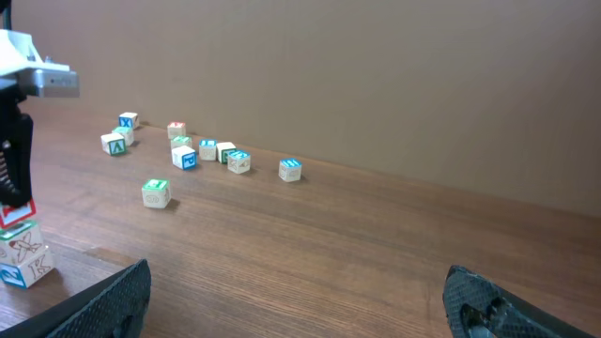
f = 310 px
Tell the distance of the fingers tips to the plain pale wooden cube at (155, 189). Measure in centimeters. Format: JSON
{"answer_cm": 38.5}
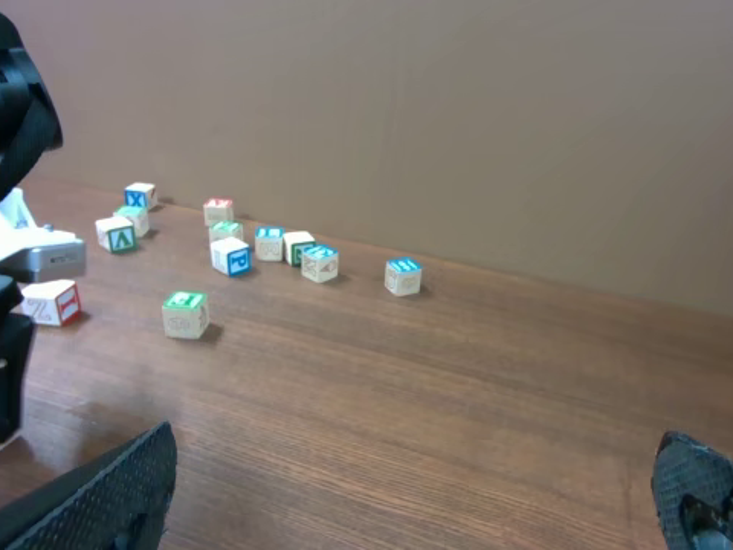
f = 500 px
Tell the distance of the fingers tips to the plain pale wooden cube at (184, 307). Measure in centimeters. Format: JSON
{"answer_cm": 38.5}
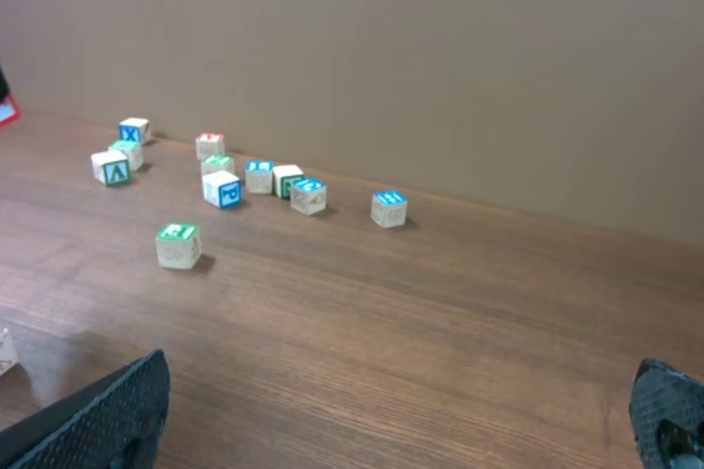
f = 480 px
Tell the distance of the fingers tips to the plain pale wooden cube at (179, 235). Measure in centimeters. Format: JSON
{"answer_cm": 38.8}
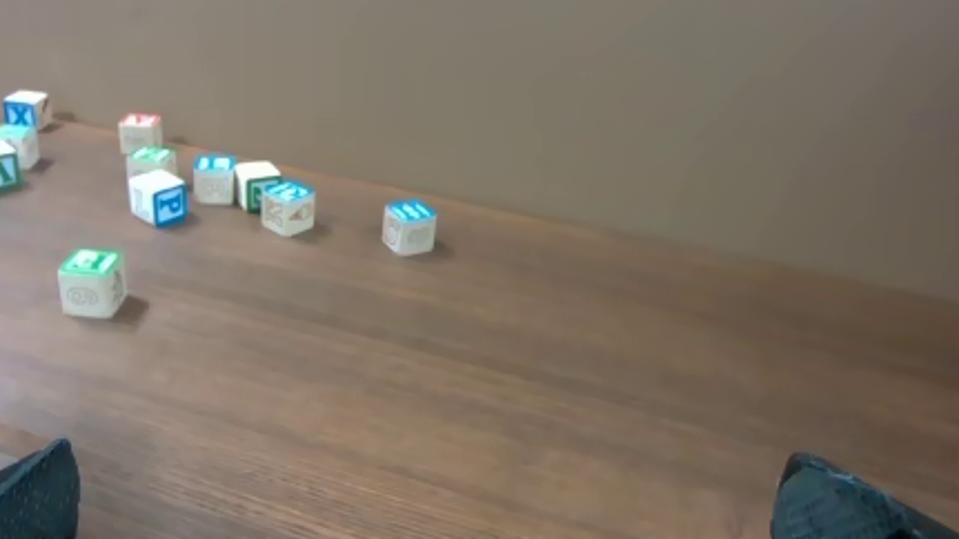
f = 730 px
Tell the distance of the fingers tips to the plain pale wooden cube at (90, 272). Measure in centimeters. Format: JSON
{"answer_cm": 38.5}
